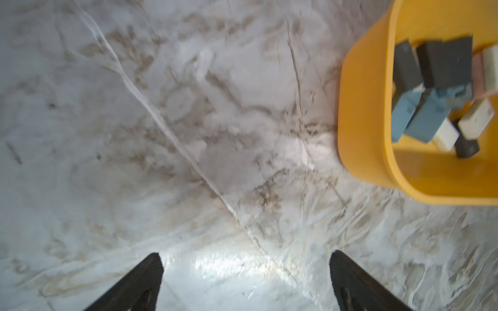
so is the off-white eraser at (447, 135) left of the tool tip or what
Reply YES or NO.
NO
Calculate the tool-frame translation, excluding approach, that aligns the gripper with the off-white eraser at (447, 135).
23.6 cm to the right; 2.2 cm up
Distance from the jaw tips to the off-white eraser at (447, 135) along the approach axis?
13.4 cm
